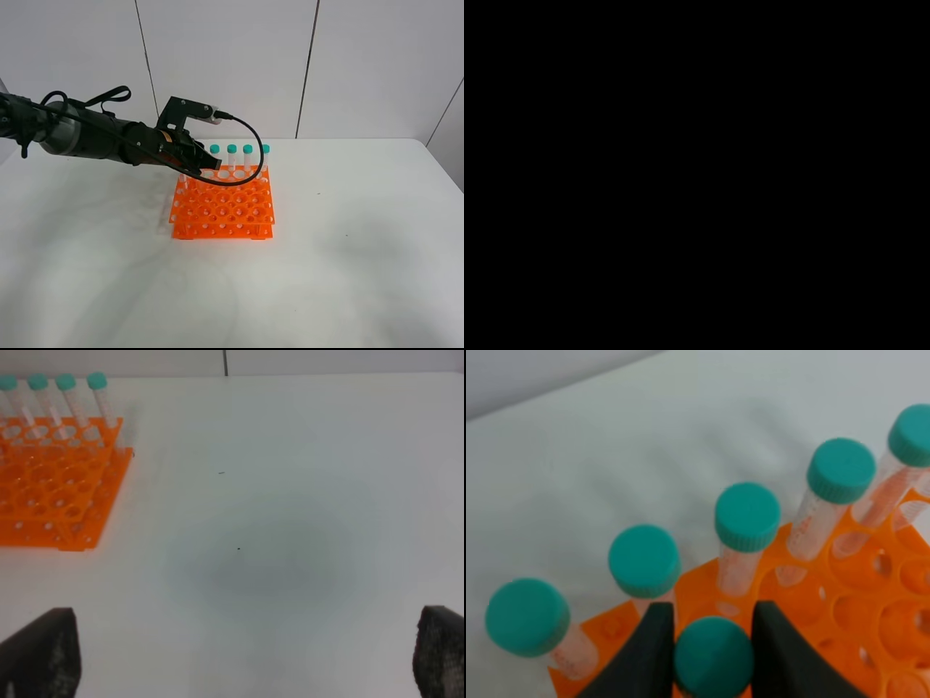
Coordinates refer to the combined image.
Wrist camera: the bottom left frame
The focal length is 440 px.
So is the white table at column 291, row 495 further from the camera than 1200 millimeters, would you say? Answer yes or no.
No

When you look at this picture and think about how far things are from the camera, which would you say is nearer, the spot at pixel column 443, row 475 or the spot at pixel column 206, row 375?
spot at pixel column 443, row 475

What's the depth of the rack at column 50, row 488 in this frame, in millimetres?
486

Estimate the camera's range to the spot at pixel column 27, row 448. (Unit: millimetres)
521

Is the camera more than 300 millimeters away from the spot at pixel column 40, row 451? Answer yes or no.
Yes

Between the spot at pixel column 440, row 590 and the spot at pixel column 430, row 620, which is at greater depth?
spot at pixel column 440, row 590

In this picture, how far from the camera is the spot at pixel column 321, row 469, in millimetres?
557

